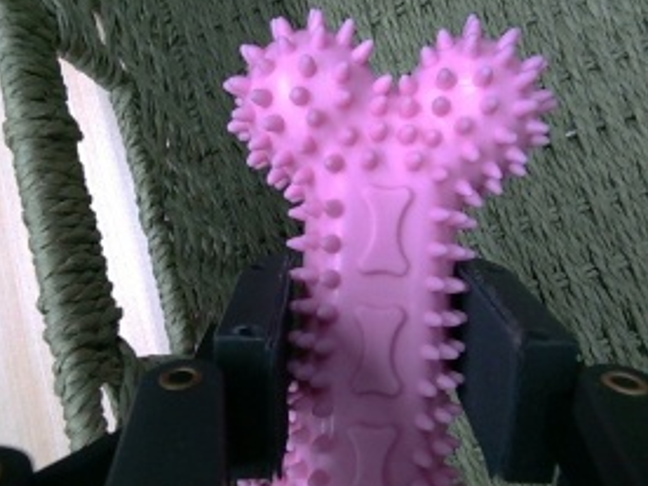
Input: Given pixel <212, 43> and pixel <611, 374>, return the one farther from the camera.
Output: pixel <212, 43>
Input: Between pixel <250, 231> and pixel <212, 43>, how far is it? (in cm) Just the number.
Output: 8.6
Input: Estimate depth: pixel <440, 367>. (in cm) Just the number.
Output: 7.7
Input: Along the viewing direction, how far away is pixel <527, 278>? (in cm) Just the number.
Output: 18.9
Input: From the camera, how far is pixel <583, 149>? (in cm) Just the number.
Output: 19.1
Input: What's the straight distance from pixel <611, 374> over to pixel <527, 278>? (in cm) Just the number.
Output: 13.0
